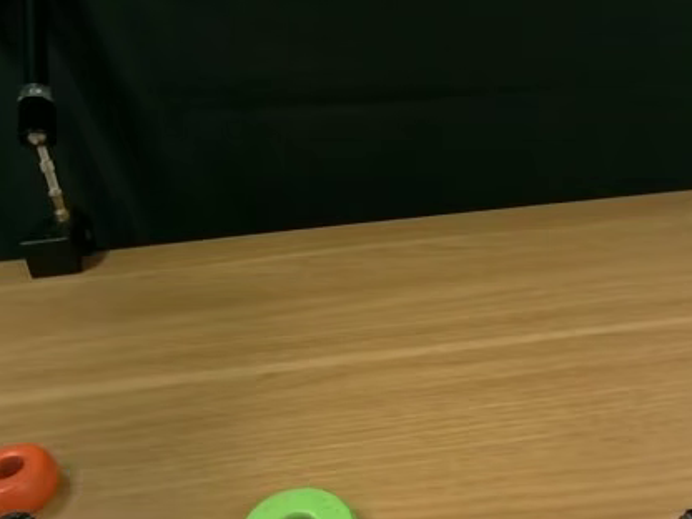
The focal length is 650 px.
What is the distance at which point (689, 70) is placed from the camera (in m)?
0.694

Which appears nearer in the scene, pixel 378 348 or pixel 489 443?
pixel 489 443

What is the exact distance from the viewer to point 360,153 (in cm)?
72.3

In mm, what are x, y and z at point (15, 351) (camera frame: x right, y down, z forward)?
(-238, 67, 461)

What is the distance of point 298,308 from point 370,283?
0.209 ft

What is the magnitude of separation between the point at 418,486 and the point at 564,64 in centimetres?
53.0

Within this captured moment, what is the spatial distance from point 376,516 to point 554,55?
1.810ft

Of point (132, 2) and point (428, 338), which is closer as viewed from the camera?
point (428, 338)

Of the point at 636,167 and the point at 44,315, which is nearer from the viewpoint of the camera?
the point at 44,315

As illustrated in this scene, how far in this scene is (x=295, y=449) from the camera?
1.120 ft

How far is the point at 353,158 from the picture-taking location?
0.724 metres

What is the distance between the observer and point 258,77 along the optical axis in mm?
689

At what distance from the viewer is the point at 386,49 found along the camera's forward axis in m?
0.681

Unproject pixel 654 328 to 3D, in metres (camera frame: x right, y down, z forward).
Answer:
(0.203, 0.046, 0.420)

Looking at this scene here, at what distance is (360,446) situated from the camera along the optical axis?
1.115 ft

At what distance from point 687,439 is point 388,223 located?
35.3 centimetres

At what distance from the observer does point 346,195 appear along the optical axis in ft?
2.431

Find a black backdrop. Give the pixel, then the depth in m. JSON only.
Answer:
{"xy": [413, 77], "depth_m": 0.691}
